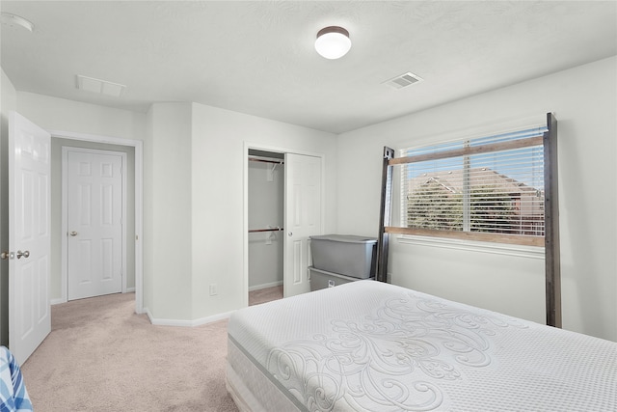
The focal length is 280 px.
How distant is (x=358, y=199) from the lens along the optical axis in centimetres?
410

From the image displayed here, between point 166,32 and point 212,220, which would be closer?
point 166,32

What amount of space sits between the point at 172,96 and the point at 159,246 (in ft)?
5.18

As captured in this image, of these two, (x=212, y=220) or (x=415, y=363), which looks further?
(x=212, y=220)

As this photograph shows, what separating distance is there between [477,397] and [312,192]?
3326 millimetres

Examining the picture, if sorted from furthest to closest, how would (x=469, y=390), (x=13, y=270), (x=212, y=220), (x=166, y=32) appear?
(x=212, y=220)
(x=13, y=270)
(x=166, y=32)
(x=469, y=390)

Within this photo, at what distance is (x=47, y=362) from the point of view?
7.47ft

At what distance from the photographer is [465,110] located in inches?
116

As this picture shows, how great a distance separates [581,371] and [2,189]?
13.1ft

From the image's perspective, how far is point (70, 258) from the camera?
3805 mm

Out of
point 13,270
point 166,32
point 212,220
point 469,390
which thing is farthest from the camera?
point 212,220

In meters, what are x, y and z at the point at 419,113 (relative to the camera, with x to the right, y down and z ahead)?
(1.31, -1.09, 3.35)

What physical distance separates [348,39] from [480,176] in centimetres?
199

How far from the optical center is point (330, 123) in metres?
3.89

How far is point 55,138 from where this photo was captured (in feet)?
12.1

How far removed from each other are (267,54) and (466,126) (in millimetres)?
2139

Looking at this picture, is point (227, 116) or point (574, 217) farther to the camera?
point (227, 116)

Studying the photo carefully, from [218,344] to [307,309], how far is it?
1.28 meters

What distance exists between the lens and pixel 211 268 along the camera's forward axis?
319cm

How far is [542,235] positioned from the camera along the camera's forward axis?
2.46 meters

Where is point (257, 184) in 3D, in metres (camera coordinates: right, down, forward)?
(-0.80, -0.33, 4.48)

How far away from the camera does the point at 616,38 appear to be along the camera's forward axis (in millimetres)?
1913

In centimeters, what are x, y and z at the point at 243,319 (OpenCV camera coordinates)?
(-39, 68, 171)
